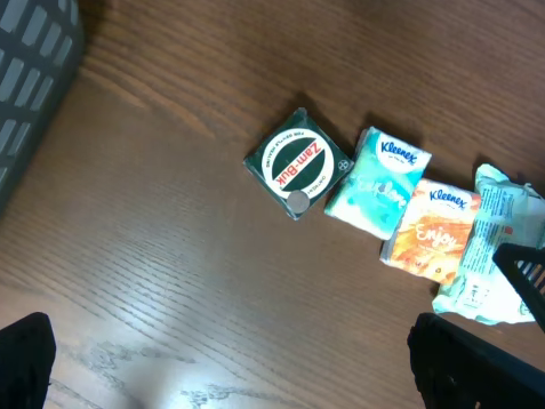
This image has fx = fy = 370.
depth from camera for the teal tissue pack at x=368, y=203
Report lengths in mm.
About 280 mm.
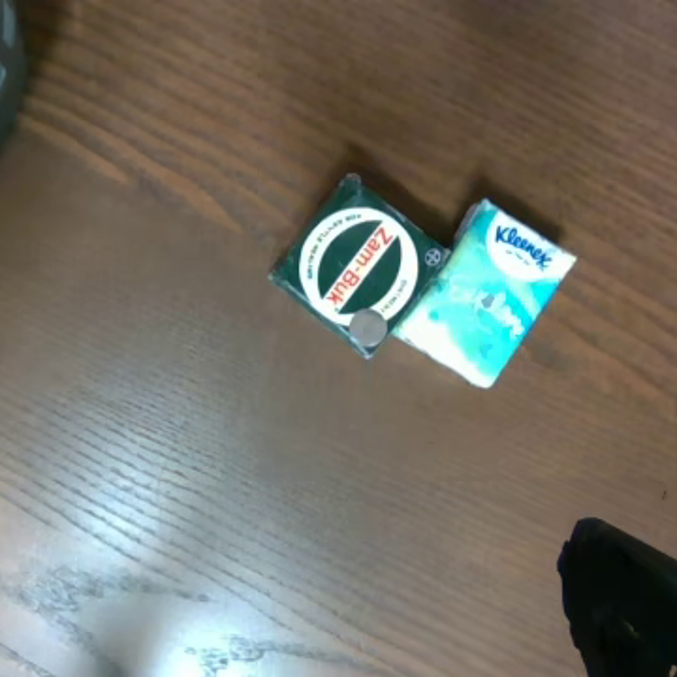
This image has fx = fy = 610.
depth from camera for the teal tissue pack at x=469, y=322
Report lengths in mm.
About 280 mm.
